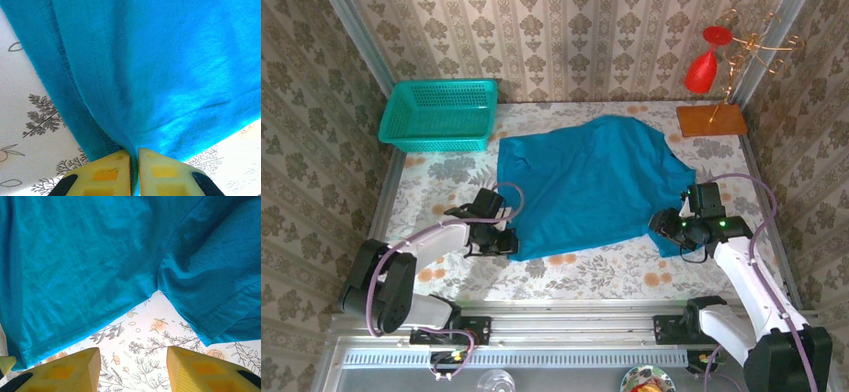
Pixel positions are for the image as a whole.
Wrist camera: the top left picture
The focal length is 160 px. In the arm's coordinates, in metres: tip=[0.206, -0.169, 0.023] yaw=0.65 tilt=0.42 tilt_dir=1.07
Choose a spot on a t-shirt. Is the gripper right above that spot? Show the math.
T-shirt: pixel (155, 73)
Spot straight below the gripper: (129, 148)
Offset right in the picture ≈ 0.017 m
Offset up in the picture ≈ 0.047 m
Picture right, in the arm's axes = (cos(yaw), sin(yaw)) = (cos(0.65), sin(0.65)) = (0.796, 0.605)
Picture up, in the arm's axes = (-sin(yaw), cos(yaw)) = (-0.605, 0.796)
Move = offset right × picture right + offset up × picture up = 0.017 × (0.796, 0.605) + 0.047 × (-0.605, 0.796) = (-0.015, 0.048) m
Target = tip + move = (0.206, -0.169) + (-0.015, 0.048) = (0.191, -0.121) m
Distance to move = √((-0.015)² + 0.048²) = 0.050 m
Lined up (within 0.02 m)? 0.050 ≥ 0.02, so no
